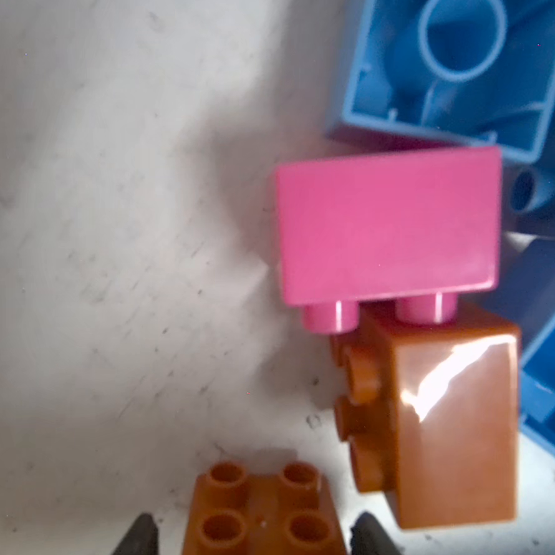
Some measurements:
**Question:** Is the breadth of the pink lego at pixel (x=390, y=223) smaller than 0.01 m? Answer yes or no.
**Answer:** no

